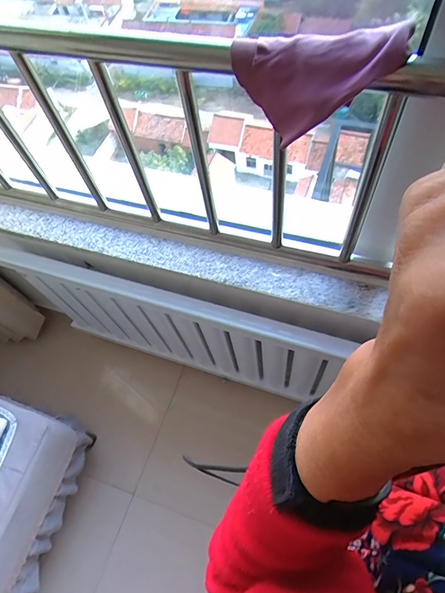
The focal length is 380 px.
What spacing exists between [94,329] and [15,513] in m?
0.627

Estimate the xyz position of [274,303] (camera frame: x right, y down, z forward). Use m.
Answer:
(0.118, 0.017, 0.869)

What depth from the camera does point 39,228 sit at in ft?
3.229

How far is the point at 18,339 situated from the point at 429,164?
1.527 metres

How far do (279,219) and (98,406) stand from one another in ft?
5.999

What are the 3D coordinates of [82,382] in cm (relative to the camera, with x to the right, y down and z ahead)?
(-74.3, 45.8, 202.0)

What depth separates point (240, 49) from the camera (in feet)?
1.414

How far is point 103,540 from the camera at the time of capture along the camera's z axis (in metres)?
1.280

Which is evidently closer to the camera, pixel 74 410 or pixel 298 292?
pixel 298 292

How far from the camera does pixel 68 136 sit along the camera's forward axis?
26.53 inches

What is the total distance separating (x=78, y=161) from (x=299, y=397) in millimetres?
964

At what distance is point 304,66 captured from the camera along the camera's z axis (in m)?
0.422

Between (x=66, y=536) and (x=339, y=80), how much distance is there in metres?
1.456

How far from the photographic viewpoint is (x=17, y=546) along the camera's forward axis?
992 mm

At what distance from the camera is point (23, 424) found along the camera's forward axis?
1.046 metres

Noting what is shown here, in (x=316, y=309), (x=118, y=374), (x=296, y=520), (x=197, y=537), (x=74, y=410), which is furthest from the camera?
(x=118, y=374)

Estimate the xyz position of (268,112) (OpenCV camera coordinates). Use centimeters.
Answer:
(5.4, -21.9, 45.3)

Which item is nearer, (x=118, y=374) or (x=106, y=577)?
(x=106, y=577)

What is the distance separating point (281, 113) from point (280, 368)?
36.44 inches

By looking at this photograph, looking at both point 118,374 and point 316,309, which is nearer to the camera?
point 316,309

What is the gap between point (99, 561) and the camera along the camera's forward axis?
1.258m

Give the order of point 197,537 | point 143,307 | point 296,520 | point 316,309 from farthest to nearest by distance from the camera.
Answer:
1. point 197,537
2. point 143,307
3. point 316,309
4. point 296,520

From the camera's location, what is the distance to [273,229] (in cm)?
70.6
